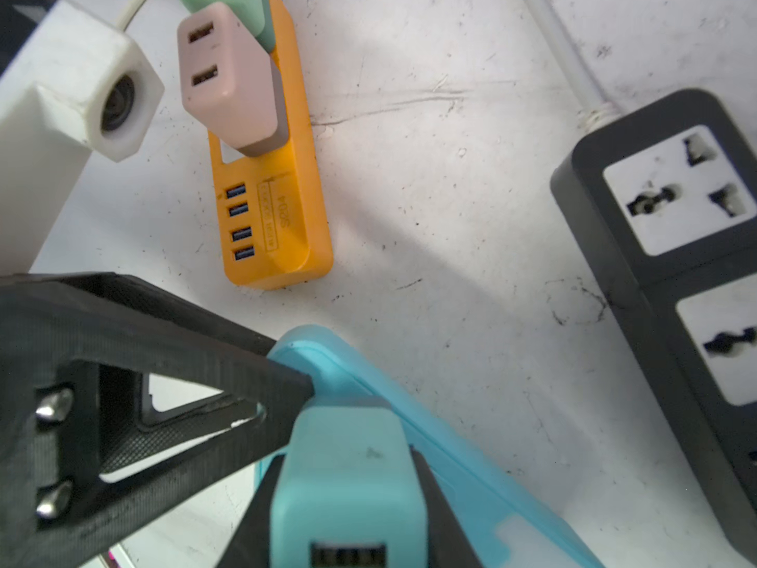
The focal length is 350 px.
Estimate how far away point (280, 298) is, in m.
0.203
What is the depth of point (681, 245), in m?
0.121
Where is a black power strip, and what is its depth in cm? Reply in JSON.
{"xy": [730, 300], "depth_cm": 11.5}
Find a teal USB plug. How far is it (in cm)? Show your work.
Location: (347, 509)
Opposite edges: (274, 495), (423, 495)
Span in pixels = 423 - 274 = 149 px
True span ~ 2.5 cm
Distance from the camera = focal length * true span / span in pixels = 350 * 2.5 / 149 = 5.9 cm
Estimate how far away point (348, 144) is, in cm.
19.8
